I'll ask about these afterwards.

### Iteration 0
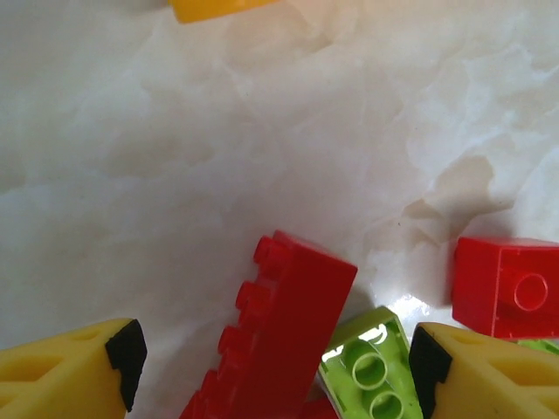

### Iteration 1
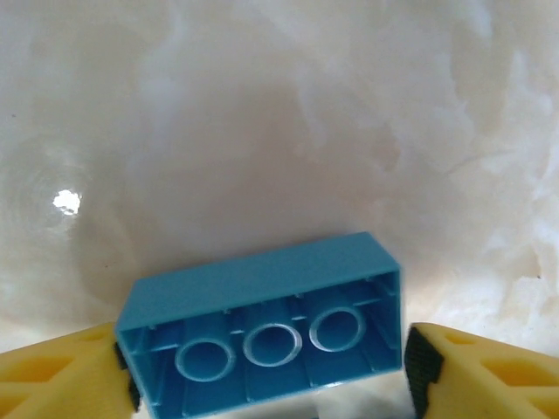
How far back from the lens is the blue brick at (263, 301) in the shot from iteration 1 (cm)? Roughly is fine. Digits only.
8

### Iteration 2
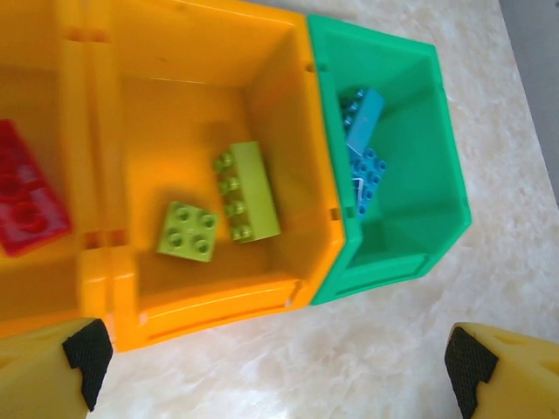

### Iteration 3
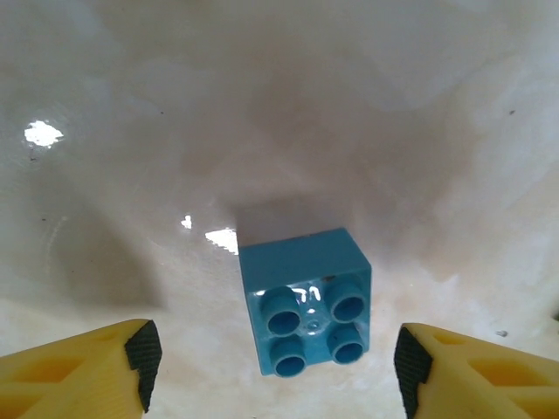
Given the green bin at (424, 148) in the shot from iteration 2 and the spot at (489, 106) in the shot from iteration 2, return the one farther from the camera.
spot at (489, 106) in the shot from iteration 2

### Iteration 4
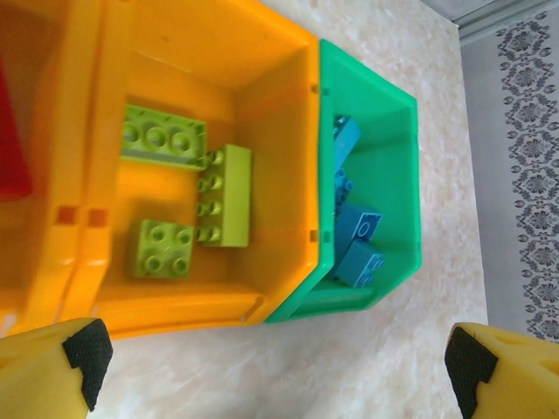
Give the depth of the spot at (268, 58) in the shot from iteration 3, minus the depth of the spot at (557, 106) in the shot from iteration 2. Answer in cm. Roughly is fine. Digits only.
-43
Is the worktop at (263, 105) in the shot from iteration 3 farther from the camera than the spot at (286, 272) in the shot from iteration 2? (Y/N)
N
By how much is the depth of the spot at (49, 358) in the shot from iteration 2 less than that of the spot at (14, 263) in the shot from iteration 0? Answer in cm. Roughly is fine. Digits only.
4
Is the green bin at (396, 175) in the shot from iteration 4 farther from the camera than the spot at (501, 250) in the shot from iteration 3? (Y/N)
Y
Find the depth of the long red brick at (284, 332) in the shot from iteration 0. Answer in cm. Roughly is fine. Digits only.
9
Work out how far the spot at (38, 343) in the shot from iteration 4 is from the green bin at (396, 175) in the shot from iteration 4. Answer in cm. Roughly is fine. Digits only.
28
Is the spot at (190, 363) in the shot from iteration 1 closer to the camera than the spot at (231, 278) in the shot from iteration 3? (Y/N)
Y
